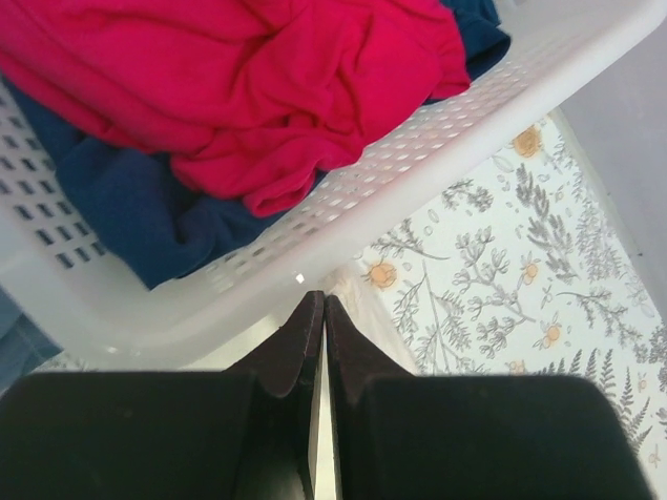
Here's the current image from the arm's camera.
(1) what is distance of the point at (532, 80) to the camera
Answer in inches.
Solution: 8.1 inches
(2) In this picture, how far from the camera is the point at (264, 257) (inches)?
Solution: 6.6 inches
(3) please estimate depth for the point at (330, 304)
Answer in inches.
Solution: 5.2 inches
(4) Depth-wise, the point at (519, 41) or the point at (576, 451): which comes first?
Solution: the point at (576, 451)
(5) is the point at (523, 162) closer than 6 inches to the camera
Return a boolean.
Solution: false
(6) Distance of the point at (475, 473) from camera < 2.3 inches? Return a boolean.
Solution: true
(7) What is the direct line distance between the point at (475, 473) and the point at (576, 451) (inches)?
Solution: 0.3 inches
